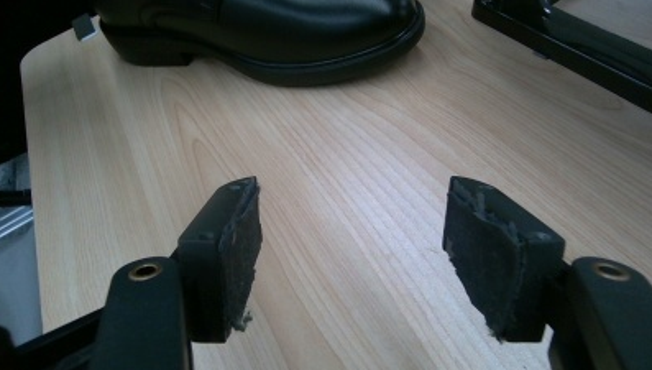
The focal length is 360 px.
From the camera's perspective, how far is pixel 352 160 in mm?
223

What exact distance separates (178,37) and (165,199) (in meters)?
0.14

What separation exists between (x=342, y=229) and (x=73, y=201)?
19.8cm

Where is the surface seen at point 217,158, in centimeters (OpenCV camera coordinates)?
(-7.5, -1.8, 24.7)

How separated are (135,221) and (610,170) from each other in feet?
0.92

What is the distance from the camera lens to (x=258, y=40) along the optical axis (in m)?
0.25

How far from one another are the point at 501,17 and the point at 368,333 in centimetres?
22.8

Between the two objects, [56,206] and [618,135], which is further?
[56,206]

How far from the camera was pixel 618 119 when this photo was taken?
7.95 inches

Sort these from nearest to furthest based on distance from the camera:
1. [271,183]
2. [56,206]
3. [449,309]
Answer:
[449,309] → [271,183] → [56,206]

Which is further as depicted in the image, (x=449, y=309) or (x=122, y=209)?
(x=122, y=209)

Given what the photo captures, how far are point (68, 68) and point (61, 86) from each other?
0.03 meters

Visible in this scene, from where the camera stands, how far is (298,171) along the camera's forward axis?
8.94 inches

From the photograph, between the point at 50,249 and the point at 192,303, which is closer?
the point at 192,303

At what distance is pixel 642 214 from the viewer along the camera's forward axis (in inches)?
6.79

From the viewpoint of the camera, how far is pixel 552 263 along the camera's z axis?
0.07 metres

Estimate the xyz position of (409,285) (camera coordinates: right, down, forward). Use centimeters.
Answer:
(4.1, 5.0, 17.7)

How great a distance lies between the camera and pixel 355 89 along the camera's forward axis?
0.26 metres

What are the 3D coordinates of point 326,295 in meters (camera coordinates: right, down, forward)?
(0.000, 0.056, 0.183)

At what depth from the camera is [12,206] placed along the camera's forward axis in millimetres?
1122

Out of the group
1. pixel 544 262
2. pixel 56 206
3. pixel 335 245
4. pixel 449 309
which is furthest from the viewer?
pixel 56 206

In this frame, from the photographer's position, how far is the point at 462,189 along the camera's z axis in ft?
0.30

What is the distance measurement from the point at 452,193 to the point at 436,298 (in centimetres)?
9.4
